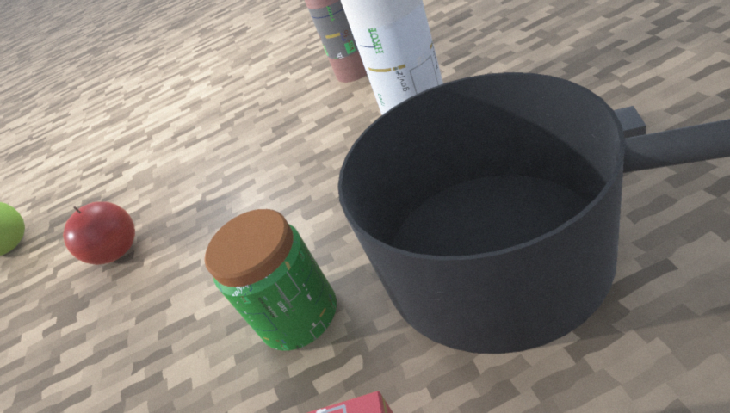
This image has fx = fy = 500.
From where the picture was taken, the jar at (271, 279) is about 14.4 inches away.
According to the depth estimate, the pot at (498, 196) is 18.5 inches from the camera.
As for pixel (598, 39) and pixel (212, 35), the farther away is pixel (212, 35).
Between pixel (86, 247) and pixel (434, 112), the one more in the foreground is pixel (434, 112).
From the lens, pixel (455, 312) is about 13.2 inches away.
